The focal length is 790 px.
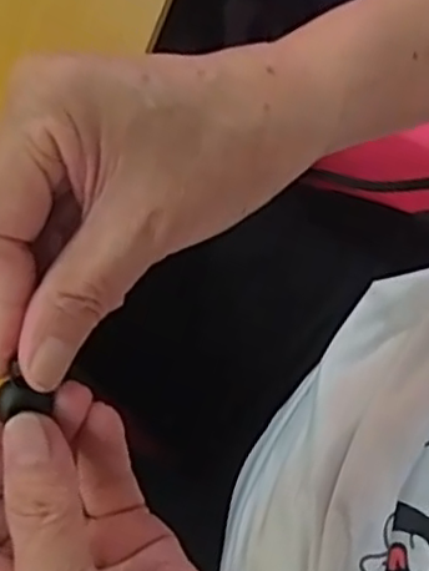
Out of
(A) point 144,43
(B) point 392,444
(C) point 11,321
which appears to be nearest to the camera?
(C) point 11,321

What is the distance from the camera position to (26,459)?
0.218 m

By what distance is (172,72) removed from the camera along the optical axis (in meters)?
0.223

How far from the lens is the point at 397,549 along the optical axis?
0.960ft

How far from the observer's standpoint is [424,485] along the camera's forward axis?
0.959 ft

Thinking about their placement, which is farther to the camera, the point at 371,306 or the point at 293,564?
the point at 371,306

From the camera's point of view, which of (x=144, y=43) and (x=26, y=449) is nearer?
(x=26, y=449)

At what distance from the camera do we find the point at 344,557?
32.4 centimetres

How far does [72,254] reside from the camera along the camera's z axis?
220mm

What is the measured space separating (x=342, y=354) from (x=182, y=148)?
8.32 inches

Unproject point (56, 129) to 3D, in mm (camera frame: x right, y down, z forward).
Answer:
(-41, -40, 209)

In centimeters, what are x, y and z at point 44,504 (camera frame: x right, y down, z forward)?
(-4.7, 6.1, 21.6)

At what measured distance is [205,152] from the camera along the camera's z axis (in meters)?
0.220

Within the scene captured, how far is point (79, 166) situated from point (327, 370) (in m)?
0.222

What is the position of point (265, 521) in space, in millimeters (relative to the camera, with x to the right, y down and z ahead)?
(24, 112, 367)

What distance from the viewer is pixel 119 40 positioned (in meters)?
0.388

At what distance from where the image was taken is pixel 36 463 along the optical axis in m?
0.218

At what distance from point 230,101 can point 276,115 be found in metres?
0.015

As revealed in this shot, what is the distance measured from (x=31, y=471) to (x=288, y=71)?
0.452 feet

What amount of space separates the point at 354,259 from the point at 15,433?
0.259 m

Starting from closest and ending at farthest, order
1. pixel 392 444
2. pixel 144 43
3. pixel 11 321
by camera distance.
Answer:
pixel 11 321 → pixel 392 444 → pixel 144 43

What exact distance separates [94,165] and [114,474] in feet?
0.319
